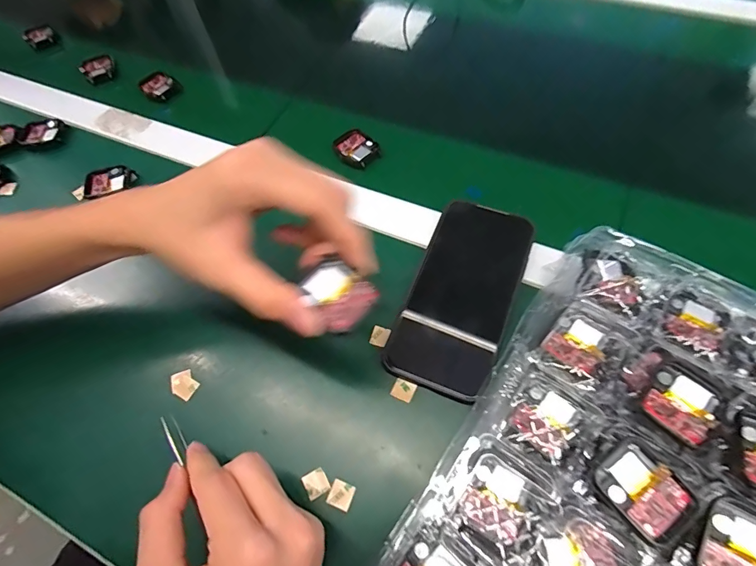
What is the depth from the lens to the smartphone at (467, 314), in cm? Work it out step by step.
Opposite edges: (504, 211), (427, 388)
Actual size across the view ≈ 15.1 cm
Size in pixels = √((504 - 427)² + (388 - 211)²) = 193 px
Focal length ≈ 400 px
Depth = focal length · actual size / size in pixels = 400 · 15.1 / 193 = 31.3 cm
